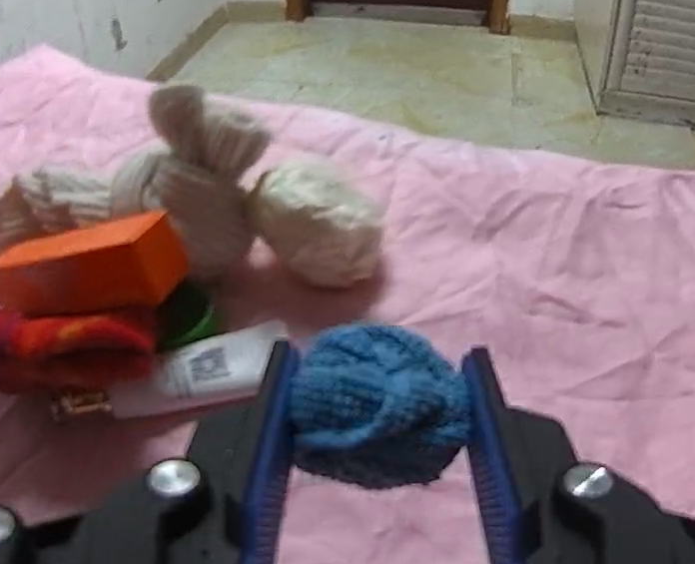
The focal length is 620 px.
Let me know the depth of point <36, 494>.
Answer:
0.176 m
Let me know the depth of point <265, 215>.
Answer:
0.216 m
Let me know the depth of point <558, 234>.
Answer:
0.249 m
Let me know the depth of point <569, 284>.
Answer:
0.232 m
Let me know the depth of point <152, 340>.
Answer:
0.191 m
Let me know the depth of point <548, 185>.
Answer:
0.268 m
